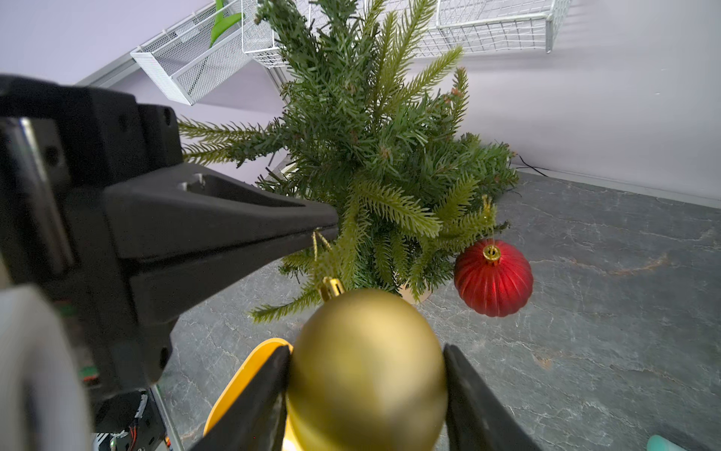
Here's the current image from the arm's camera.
Depth ordering question: the cap near (331, 286) in front of the red bauble near (493, 276) relative to the camera? yes
As seen in the photo, which lies farther from the camera: the gold bauble near (366, 375) or the spot at pixel (66, 82)? Reply in plain English. The spot at pixel (66, 82) is the farther one.
does the spot at pixel (487, 91) exceed 0.6 m in distance from the camera no
Order the spot at pixel (343, 23) and the spot at pixel (117, 30) by distance to the camera: which is closest? Reply in plain English. The spot at pixel (343, 23) is the nearer one.
Is the camera more than 0.5 m away from the spot at pixel (575, 354)? no
the depth at the spot at pixel (647, 230)? Reply in plain English. I'd estimate 0.37 m.
